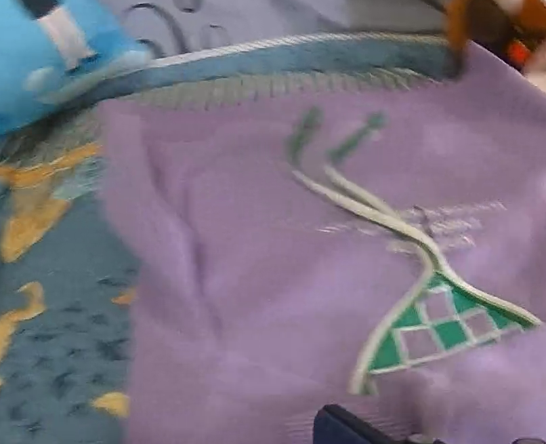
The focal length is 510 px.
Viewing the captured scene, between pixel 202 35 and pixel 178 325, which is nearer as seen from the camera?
pixel 178 325

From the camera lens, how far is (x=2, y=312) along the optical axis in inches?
12.56

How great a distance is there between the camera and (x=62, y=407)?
0.23m

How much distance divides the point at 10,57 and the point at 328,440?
447mm

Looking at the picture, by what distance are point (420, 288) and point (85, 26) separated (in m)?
0.42

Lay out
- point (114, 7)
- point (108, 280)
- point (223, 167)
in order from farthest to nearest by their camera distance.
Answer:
point (114, 7), point (223, 167), point (108, 280)

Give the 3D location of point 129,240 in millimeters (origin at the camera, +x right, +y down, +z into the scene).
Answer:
(-83, 11, 285)

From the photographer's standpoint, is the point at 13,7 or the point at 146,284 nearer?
the point at 146,284

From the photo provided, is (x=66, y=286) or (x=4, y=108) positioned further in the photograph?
(x=4, y=108)

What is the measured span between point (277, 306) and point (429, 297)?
0.279 ft

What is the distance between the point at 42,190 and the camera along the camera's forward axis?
0.43 metres

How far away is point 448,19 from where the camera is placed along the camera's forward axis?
0.56 metres

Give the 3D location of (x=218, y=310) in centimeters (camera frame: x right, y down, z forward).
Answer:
(-2.8, 4.6, 25.6)

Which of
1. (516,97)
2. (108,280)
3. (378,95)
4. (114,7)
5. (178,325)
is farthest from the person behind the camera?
(114,7)

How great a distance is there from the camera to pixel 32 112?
468 millimetres

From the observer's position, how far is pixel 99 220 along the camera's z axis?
35.8 centimetres

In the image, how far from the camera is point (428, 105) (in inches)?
17.79

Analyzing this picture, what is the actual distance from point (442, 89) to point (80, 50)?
0.37 meters

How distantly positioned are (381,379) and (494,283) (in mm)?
108

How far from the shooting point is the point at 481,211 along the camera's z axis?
317 mm

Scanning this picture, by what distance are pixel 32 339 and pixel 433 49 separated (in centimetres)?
55.1

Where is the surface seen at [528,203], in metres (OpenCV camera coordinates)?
(0.182, -0.018, 0.322)

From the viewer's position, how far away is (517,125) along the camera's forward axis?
0.39 metres
